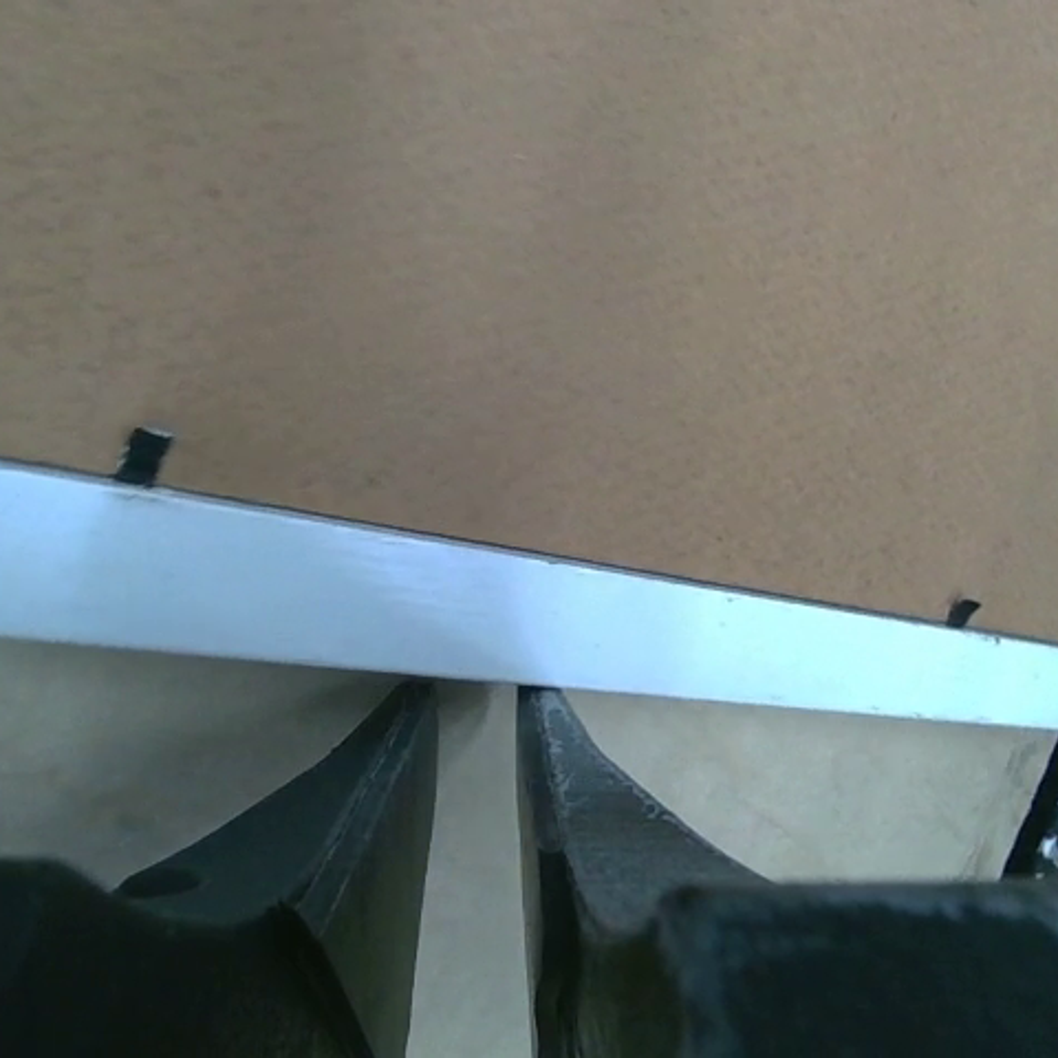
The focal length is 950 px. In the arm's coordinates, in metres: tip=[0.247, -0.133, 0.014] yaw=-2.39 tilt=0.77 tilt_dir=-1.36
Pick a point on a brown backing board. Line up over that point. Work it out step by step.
Brown backing board: at (704, 292)
Going straight down, the gripper lands at: (460, 684)
Error right in the image ≈ 0.039 m
Error up in the image ≈ 0.062 m
Image right, in the arm's axes = (cos(yaw), sin(yaw)) = (cos(-2.39), sin(-2.39)) = (-0.731, -0.683)
Image up, in the arm's axes = (-sin(yaw), cos(yaw)) = (0.683, -0.731)
Move = error right × image right + error up × image up = 0.039 × (-0.731, -0.683) + 0.062 × (0.683, -0.731) = (0.014, -0.072) m
Goal = tip + move = (0.247, -0.133) + (0.014, -0.072) = (0.261, -0.205) m
Distance to move = √(0.014² + (-0.072)²) = 0.073 m
Lined up before moving (within 0.02 m)? 0.073 ≥ 0.02, so no
